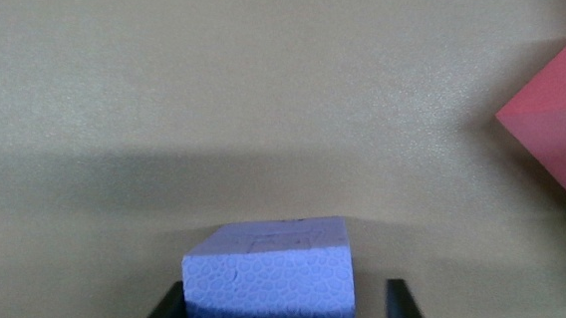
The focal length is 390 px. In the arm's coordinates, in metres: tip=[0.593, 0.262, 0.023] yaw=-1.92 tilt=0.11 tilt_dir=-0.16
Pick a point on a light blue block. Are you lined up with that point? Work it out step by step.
Light blue block: at (268, 285)
Where the gripper would land: (290, 290)
Offset right in the image ≈ -0.005 m
Offset up in the image ≈ 0.014 m
Image right, in the arm's axes = (cos(yaw), sin(yaw)) = (cos(-1.92), sin(-1.92)) = (-0.342, -0.940)
Image up, in the arm's axes = (-sin(yaw), cos(yaw)) = (0.940, -0.342)
Move = offset right * image right + offset up * image up = -0.005 * (-0.342, -0.940) + 0.014 * (0.940, -0.342) = (0.015, 0.000) m
Target = tip + move = (0.593, 0.262) + (0.015, 0.000) = (0.608, 0.262) m
Length of the move = sqrt(0.015^2 + 0.000^2) = 0.015 m
Lined up (within 0.02 m)? 0.015 < 0.02, so yes
